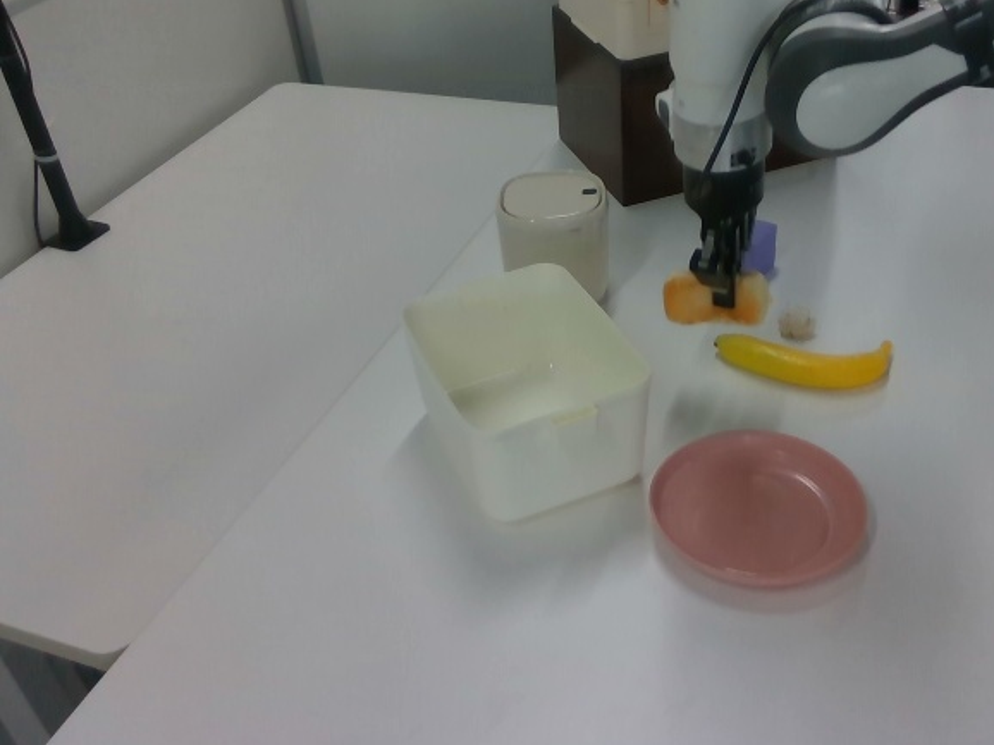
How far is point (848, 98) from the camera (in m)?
0.770
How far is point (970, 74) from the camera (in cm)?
76.8
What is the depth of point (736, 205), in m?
0.959
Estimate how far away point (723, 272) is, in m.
1.006
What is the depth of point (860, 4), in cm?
81.8
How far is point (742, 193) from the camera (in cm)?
95.2
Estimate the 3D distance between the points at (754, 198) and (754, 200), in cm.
0.2
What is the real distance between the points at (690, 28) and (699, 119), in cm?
8.3
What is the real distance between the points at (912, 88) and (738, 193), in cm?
21.0
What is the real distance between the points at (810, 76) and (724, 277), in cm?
27.8
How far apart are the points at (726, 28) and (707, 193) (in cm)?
16.5
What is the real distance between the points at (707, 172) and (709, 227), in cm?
5.8
